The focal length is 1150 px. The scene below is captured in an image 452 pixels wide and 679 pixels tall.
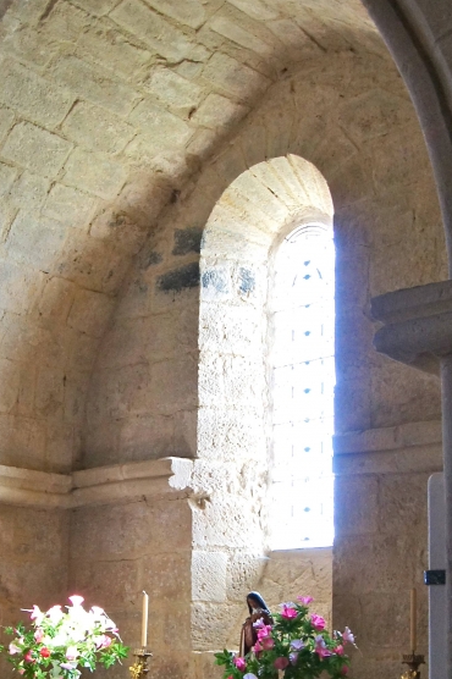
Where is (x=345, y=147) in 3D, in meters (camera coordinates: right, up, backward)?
(0.57, 0.93, -5.79)

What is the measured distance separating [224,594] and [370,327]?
1.68 m

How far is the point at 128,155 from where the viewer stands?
21.1 feet

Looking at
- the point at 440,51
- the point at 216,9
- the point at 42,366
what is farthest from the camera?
the point at 42,366

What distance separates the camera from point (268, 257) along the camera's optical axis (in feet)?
22.1

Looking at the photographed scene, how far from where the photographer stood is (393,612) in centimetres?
506

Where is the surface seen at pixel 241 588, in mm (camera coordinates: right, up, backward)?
(85, -1335, -6127)

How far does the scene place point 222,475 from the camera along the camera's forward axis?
621 cm

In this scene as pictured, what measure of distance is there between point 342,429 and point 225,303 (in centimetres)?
141

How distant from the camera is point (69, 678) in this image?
5.36 metres

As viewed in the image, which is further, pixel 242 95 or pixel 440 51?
pixel 242 95

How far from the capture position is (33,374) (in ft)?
22.0

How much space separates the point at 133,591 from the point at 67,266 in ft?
6.23

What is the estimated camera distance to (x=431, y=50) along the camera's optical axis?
3727 millimetres

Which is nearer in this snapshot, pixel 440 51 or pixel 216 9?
pixel 440 51

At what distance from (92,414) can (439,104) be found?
373cm

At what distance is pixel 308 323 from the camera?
649 centimetres

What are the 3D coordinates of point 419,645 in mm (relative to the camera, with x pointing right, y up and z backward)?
(828, -1306, -4895)

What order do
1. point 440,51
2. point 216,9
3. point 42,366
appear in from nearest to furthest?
1. point 440,51
2. point 216,9
3. point 42,366

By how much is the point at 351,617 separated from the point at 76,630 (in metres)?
1.33

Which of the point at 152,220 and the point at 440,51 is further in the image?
the point at 152,220

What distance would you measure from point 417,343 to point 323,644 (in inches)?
55.7

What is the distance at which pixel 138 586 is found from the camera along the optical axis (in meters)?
6.26
